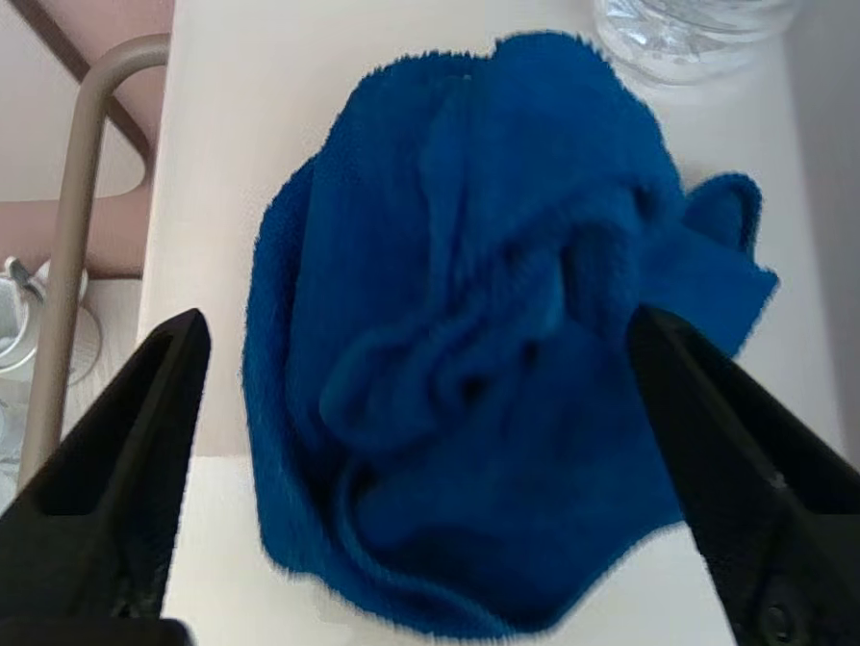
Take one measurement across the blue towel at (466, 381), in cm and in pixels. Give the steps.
Real size ≈ 13.9 cm
Edges: (373, 613), (598, 57)
Size in pixels = √((598 − 373)² + (613 − 57)²) = 600 px
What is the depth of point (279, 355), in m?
0.177
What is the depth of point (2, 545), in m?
0.071
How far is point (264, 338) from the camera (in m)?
0.179
